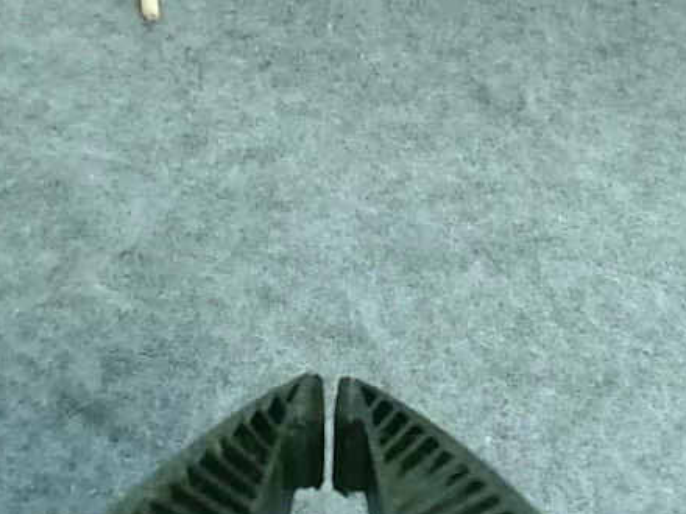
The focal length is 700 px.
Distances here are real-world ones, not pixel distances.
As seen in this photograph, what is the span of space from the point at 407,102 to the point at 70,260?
0.119 meters

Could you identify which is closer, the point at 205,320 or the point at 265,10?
the point at 205,320

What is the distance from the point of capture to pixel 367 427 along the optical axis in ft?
0.360

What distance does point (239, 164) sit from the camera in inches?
8.34

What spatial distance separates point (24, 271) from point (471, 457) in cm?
13.1

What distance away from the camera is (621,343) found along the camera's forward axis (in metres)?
0.207

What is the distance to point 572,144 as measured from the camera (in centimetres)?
24.3

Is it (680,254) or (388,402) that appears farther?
(680,254)

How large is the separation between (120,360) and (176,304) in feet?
0.066

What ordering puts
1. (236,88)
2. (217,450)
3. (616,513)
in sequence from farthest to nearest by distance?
(236,88)
(616,513)
(217,450)

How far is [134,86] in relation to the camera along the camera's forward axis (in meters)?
0.220

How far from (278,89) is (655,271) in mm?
136

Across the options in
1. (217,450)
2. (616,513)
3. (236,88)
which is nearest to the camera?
(217,450)

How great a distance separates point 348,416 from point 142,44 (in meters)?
0.163

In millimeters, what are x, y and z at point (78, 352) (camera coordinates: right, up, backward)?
(-65, -24, -175)

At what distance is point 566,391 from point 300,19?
0.505ft

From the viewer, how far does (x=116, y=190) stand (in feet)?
0.655

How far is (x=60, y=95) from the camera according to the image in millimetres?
213

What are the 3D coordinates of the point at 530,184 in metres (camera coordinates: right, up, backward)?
(0.062, 0.024, -0.231)

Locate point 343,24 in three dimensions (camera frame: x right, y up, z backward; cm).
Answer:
(0.0, 8.3, -25.1)

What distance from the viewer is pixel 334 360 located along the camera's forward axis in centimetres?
18.7

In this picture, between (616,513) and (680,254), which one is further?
(680,254)

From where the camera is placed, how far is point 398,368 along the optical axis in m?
0.190
